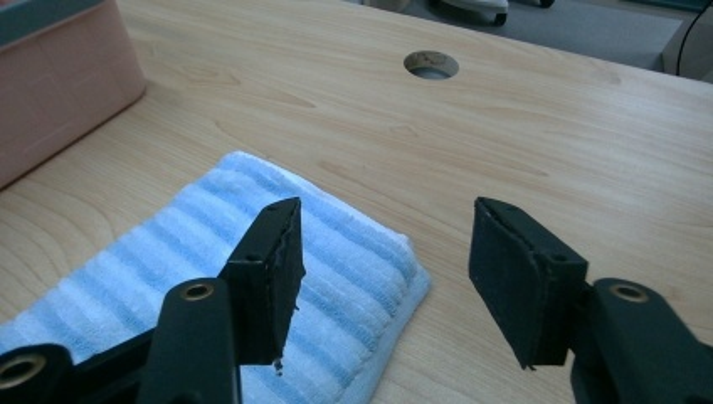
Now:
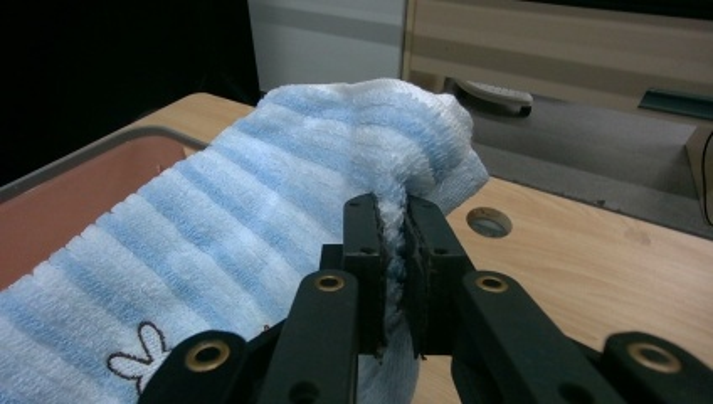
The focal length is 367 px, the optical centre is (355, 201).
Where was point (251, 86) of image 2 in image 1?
out of view
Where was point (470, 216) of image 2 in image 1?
[409, 60]
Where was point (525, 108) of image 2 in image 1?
[500, 16]
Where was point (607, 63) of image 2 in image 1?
out of view
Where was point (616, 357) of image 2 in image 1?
on the gripper
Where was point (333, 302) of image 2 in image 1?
on the gripper
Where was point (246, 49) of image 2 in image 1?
out of view
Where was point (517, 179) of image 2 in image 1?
hidden
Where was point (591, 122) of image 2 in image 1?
[568, 30]
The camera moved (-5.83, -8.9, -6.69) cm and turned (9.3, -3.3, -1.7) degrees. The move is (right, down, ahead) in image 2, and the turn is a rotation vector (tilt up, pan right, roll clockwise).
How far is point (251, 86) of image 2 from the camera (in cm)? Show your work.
Same point in image 1: out of view, so can't triangulate
Depth by eye: about 152.6 cm
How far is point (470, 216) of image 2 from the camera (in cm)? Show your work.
Same point in image 1: (409, 60)
Lens distortion: small
With the camera's turn undone = (409, 60) rotated by (-9.3, 3.3, 1.7) degrees = (431, 126)
Disparity in y = 126 - 216 = -90 px
Pixels from centre = 126 - 201 = -75 px
Depth = (focal length * move down - pixels from centre * move ahead) / disparity = (367 * (-8.9) - (-75) * (-6.69)) / (-90) = (-3266.3 - 501.75) / (-90) = -3768.05 / (-90) = 41.9 cm
